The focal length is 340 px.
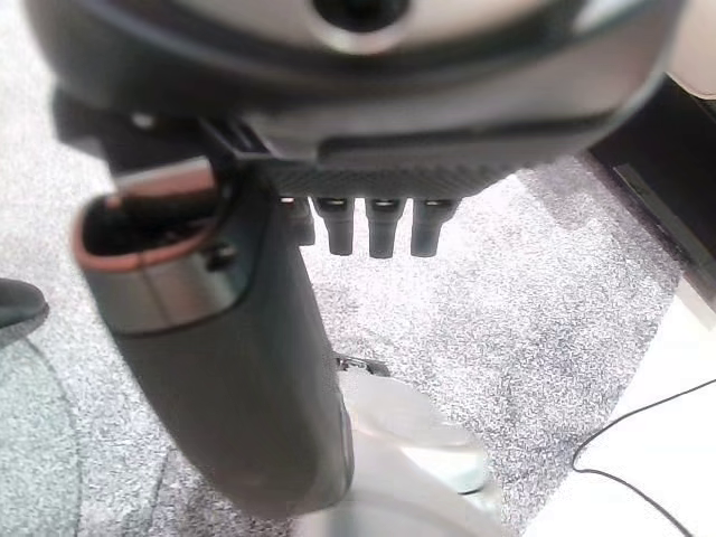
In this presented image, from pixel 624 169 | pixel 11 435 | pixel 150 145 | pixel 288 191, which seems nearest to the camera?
pixel 150 145

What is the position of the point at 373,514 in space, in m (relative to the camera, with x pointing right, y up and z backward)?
(0.006, -0.097, -0.140)

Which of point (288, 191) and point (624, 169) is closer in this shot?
point (288, 191)

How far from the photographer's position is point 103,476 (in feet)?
1.433

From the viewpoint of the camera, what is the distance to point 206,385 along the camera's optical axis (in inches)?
2.45

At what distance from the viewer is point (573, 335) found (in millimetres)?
590

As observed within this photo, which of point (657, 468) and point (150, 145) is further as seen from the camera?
point (657, 468)

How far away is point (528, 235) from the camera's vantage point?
61.4cm

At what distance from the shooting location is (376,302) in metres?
0.538

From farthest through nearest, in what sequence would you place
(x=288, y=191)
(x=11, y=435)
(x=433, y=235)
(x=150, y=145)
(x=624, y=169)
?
(x=624, y=169), (x=11, y=435), (x=433, y=235), (x=288, y=191), (x=150, y=145)

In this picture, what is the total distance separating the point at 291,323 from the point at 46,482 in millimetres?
585

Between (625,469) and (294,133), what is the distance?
0.755 meters

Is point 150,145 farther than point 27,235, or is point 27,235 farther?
point 27,235

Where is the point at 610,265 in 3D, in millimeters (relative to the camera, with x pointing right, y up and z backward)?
(468, 26, -631)

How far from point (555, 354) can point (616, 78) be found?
0.627 m

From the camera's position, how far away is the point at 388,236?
21.0 cm

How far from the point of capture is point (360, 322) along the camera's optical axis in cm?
52.7

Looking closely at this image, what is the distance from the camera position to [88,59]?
44 millimetres

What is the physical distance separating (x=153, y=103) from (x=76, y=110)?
0.013m

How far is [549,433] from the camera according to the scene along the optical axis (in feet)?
1.786

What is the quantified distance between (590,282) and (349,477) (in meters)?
0.663

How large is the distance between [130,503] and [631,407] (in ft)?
2.557

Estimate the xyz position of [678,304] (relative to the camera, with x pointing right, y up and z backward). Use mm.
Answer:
(607, -48, -639)
